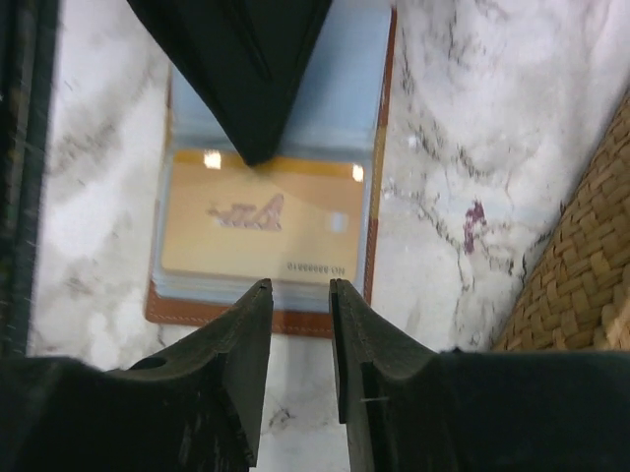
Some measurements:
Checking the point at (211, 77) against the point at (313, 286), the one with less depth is the point at (211, 77).
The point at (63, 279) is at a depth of 18.4 cm.
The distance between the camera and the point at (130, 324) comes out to 18.4 cm.
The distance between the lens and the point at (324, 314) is 18.1 cm.
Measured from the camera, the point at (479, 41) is 18.7 cm away.
